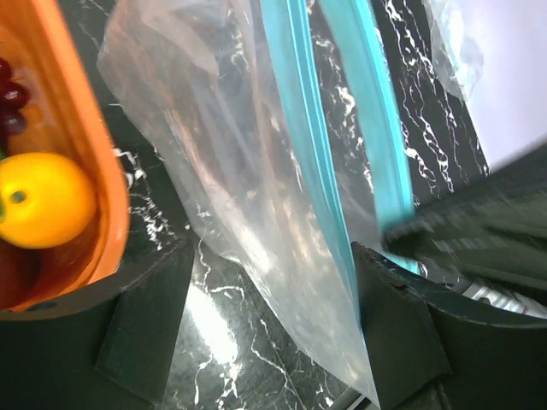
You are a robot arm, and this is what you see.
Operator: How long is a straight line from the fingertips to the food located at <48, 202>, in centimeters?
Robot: 15.2 cm
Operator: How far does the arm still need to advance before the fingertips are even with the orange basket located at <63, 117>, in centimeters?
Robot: 14.8 cm
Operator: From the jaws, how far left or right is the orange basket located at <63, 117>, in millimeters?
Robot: left: 172 mm
